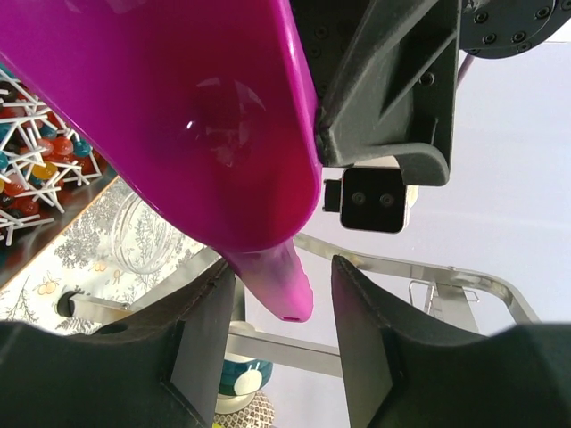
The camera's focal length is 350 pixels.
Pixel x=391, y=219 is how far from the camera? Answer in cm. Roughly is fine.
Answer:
22 centimetres
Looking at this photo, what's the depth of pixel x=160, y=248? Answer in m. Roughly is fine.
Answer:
0.45 metres
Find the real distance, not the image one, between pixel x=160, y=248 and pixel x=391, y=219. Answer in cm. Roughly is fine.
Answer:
32 centimetres
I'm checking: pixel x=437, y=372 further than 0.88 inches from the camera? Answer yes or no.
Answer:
Yes
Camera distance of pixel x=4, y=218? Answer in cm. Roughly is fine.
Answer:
23 centimetres
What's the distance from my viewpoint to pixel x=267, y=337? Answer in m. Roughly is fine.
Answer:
0.27 metres
